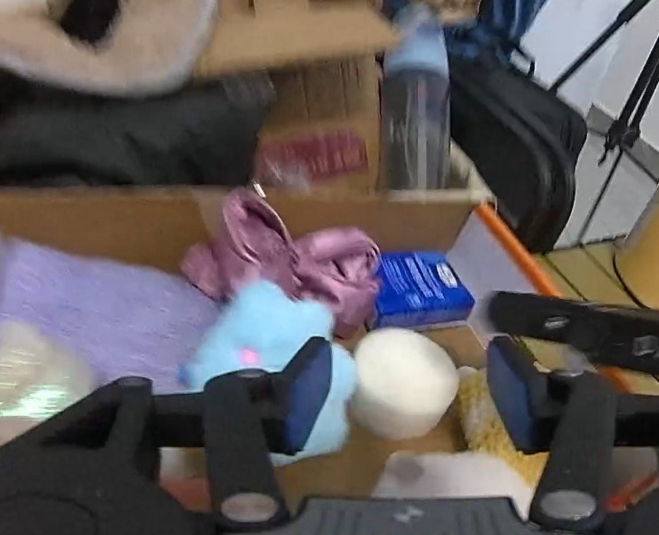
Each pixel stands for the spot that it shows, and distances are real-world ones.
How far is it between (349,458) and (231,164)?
0.195 metres

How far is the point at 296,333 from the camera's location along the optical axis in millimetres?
249

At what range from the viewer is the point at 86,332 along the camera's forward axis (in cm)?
24.4

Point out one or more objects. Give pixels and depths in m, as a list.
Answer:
- white ball (406,383): 0.279 m
- blue plush toy (260,342): 0.238 m

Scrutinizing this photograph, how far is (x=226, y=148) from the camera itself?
339 millimetres

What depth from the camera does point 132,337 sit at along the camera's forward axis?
0.843 feet

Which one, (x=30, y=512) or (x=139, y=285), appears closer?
(x=30, y=512)

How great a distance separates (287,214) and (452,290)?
0.395 ft

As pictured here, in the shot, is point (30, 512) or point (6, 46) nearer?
point (30, 512)

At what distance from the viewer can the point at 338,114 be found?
0.492m

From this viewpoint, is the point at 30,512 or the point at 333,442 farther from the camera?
the point at 333,442

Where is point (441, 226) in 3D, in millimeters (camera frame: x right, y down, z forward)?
(78, -28, 374)

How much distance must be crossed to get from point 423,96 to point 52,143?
0.348 m

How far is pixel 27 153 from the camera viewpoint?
0.995ft

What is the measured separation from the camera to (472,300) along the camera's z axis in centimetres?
35.5

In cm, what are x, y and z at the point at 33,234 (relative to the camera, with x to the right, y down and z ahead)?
(-16.7, -1.5, 27.3)

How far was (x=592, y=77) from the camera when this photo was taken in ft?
3.853
